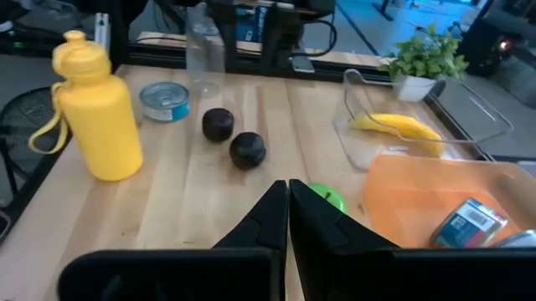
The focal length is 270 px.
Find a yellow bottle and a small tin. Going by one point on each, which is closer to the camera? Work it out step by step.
Yellow bottle: at (92, 96), depth ≈ 29.4 cm
Small tin: at (164, 95), depth ≈ 48.8 cm
Compare the depths: 29.4 < 48.8
Closer: yellow bottle
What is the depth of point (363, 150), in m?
0.503
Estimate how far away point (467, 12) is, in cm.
384.5
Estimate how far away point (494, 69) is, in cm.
290.3
